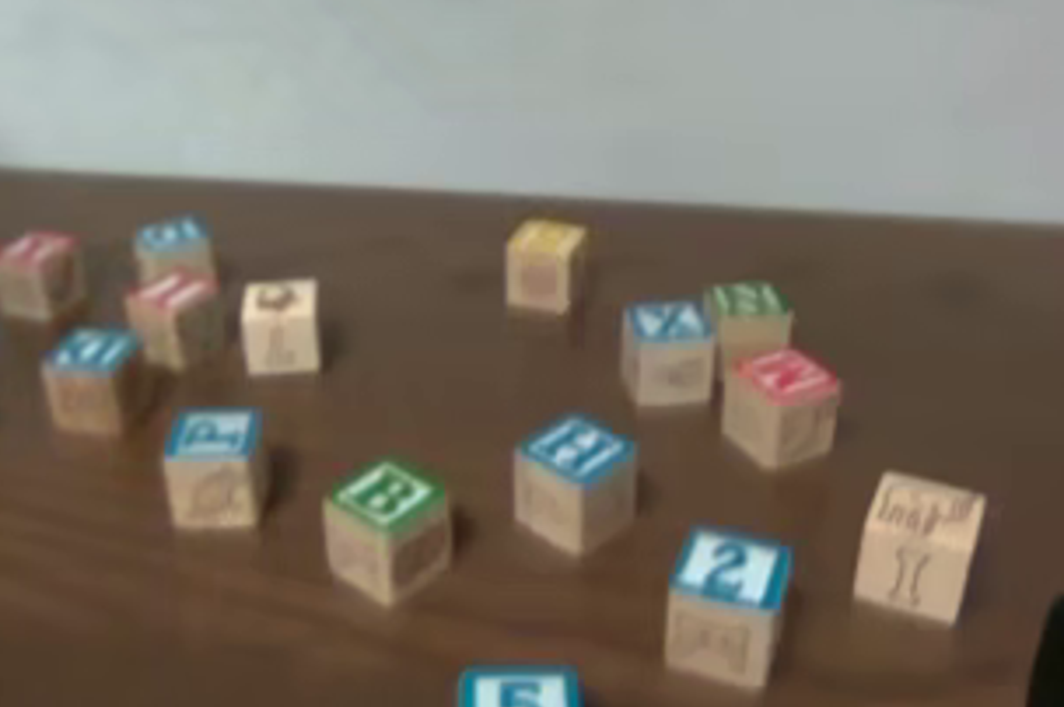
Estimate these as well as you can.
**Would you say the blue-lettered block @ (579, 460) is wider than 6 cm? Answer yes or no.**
No.

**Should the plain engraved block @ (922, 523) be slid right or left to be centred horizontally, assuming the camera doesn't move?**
left

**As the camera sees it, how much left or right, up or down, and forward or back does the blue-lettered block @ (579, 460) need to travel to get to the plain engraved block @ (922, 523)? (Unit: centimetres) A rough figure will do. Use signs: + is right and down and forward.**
10, 1, -3

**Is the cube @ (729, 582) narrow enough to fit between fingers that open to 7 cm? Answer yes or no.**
Yes.

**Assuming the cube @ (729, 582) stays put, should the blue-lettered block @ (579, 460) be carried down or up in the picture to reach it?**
down

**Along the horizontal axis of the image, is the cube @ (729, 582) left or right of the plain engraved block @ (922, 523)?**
left

